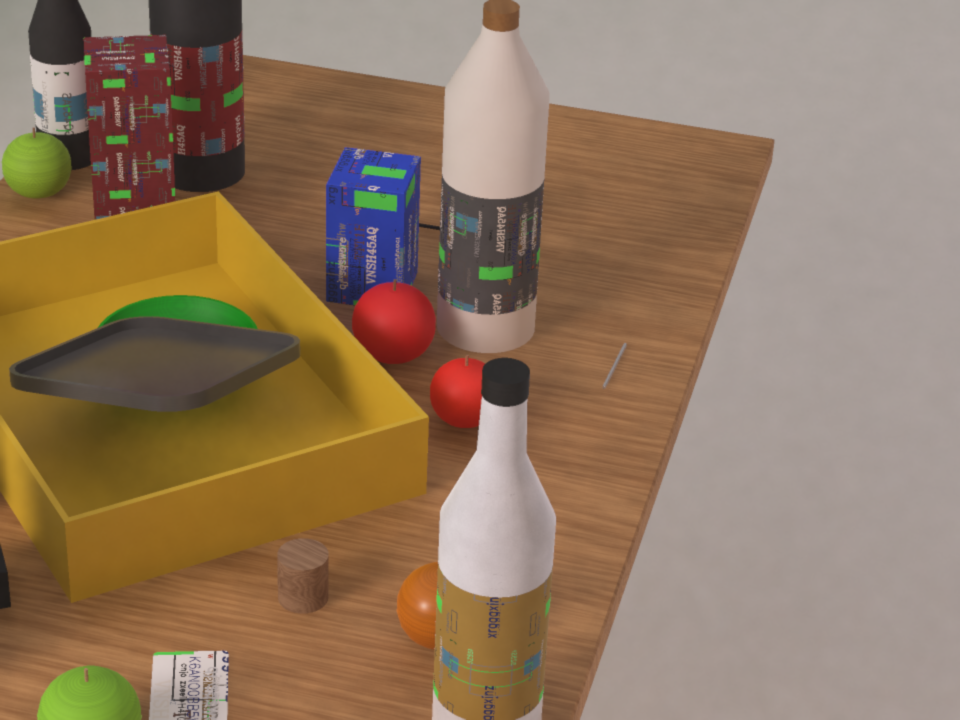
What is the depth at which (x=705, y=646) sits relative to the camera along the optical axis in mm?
2802

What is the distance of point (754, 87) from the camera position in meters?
4.141

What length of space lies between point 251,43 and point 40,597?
8.809 feet

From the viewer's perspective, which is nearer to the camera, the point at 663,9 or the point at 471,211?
the point at 471,211

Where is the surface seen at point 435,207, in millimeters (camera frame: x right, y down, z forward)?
(-43, -149, 2158)

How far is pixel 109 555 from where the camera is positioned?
163.6cm

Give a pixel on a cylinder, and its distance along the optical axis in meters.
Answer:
(303, 575), 1.621 meters

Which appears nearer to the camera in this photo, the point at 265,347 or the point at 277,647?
the point at 277,647

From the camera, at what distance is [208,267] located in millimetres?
2041

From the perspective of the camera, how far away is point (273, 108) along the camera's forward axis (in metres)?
2.319

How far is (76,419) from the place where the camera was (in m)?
1.831

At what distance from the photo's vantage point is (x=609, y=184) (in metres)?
2.211

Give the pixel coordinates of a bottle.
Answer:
(492, 190)

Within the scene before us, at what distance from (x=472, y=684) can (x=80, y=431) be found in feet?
1.628

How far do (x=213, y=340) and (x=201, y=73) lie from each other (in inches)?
13.80

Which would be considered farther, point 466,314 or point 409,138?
point 409,138

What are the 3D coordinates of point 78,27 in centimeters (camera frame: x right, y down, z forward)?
(-38.5, -31.9, 212.0)

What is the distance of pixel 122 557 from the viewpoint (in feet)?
5.392

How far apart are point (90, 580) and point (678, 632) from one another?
4.315 feet
